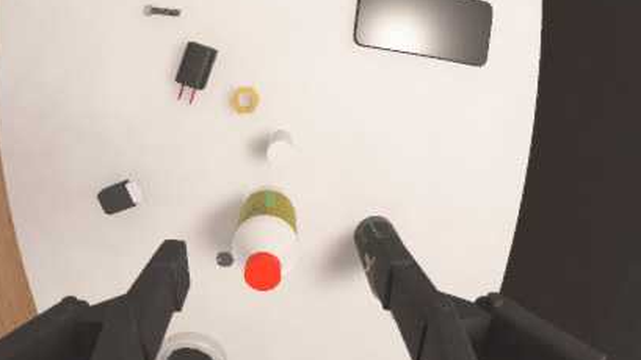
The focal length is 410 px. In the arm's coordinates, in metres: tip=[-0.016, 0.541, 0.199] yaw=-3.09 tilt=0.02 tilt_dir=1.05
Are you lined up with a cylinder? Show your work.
Cylinder: pixel (281, 147)
Where the gripper would land: (283, 115)
Offset right in the image ≈ -0.002 m
Offset up in the image ≈ -0.022 m
Image right, in the arm's axes = (cos(yaw), sin(yaw)) = (cos(-3.09), sin(-3.09)) = (-0.999, -0.052)
Image up, in the arm's axes = (-sin(yaw), cos(yaw)) = (0.052, -0.999)
Move = offset right × image right + offset up × image up = -0.002 × (-0.999, -0.052) + (-0.022) × (0.052, -0.999) = (0.001, 0.022) m
Target = tip + move = (-0.016, 0.541) + (0.001, 0.022) = (-0.015, 0.563) m
Length of the move = √(0.001² + 0.022²) = 0.022 m
Lined up (within 0.02 m)? 0.022 ≥ 0.02, so no
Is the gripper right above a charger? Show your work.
Charger: pixel (195, 68)
Where the gripper would land: (283, 115)
Offset right in the image ≈ -0.083 m
Offset up in the image ≈ 0.051 m
Image right, in the arm's axes = (cos(yaw), sin(yaw)) = (cos(-3.09), sin(-3.09)) = (-0.999, -0.052)
Image up, in the arm's axes = (-sin(yaw), cos(yaw)) = (0.052, -0.999)
Move = offset right × image right + offset up × image up = -0.083 × (-0.999, -0.052) + 0.051 × (0.052, -0.999) = (0.086, -0.047) m
Target = tip + move = (-0.016, 0.541) + (0.086, -0.047) = (0.070, 0.494) m
Length of the move = √(0.086² + (-0.047)²) = 0.098 m
Lined up (within 0.02 m)? 0.098 ≥ 0.02, so no
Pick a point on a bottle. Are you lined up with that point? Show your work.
Bottle: pixel (265, 237)
Where the gripper would land: (283, 115)
Offset right in the image ≈ -0.015 m
Offset up in the image ≈ -0.084 m
Image right, in the arm's axes = (cos(yaw), sin(yaw)) = (cos(-3.09), sin(-3.09)) = (-0.999, -0.052)
Image up, in the arm's axes = (-sin(yaw), cos(yaw)) = (0.052, -0.999)
Move = offset right × image right + offset up × image up = -0.015 × (-0.999, -0.052) + (-0.084) × (0.052, -0.999) = (0.011, 0.085) m
Target = tip + move = (-0.016, 0.541) + (0.011, 0.085) = (-0.005, 0.626) m
Length of the move = √(0.011² + 0.085²) = 0.086 m
Lined up (within 0.02 m)? 0.086 ≥ 0.02, so no
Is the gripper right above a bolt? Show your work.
Bolt: pixel (160, 11)
Where the gripper would land: (283, 115)
Offset right in the image ≈ -0.123 m
Offset up in the image ≈ 0.109 m
Image right, in the arm's axes = (cos(yaw), sin(yaw)) = (cos(-3.09), sin(-3.09)) = (-0.999, -0.052)
Image up, in the arm's axes = (-sin(yaw), cos(yaw)) = (0.052, -0.999)
Move = offset right × image right + offset up × image up = -0.123 × (-0.999, -0.052) + 0.109 × (0.052, -0.999) = (0.129, -0.102) m
Target = tip + move = (-0.016, 0.541) + (0.129, -0.102) = (0.113, 0.439) m
Length of the move = √(0.129² + (-0.102)²) = 0.164 m
Lined up (within 0.02 m)? 0.164 ≥ 0.02, so no
